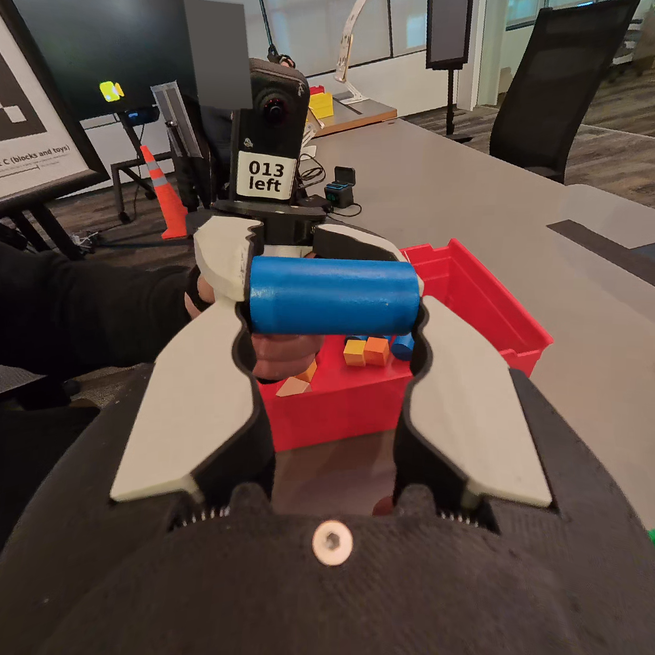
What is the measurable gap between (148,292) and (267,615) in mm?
325

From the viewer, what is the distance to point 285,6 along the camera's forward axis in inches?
147.57

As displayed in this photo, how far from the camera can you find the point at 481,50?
4.092m

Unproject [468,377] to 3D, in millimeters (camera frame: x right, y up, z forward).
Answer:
(38, -13, 86)

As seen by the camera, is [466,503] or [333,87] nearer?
[466,503]

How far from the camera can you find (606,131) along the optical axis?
2878 millimetres

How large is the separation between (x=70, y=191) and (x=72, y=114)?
12.4cm

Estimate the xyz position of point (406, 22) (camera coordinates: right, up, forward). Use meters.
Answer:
(1.019, 3.883, 4.025)

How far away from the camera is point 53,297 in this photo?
327mm

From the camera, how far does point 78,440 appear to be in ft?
0.226

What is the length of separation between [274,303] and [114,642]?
8.7 cm

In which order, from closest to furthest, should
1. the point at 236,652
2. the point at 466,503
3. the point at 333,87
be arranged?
1. the point at 236,652
2. the point at 466,503
3. the point at 333,87

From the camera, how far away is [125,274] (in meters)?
0.337

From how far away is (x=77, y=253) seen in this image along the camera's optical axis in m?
0.593

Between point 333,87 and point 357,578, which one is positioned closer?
point 357,578

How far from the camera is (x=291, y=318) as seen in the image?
0.116m

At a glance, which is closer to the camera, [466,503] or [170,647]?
[170,647]

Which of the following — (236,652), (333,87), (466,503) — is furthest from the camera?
(333,87)

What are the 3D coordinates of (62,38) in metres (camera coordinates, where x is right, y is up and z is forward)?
(-2.168, 2.376, 2.645)

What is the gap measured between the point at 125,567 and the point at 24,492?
13.50 inches

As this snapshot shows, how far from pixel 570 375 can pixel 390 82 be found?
17.168 feet

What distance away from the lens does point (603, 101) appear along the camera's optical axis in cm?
358.8

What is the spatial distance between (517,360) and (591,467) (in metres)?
0.249
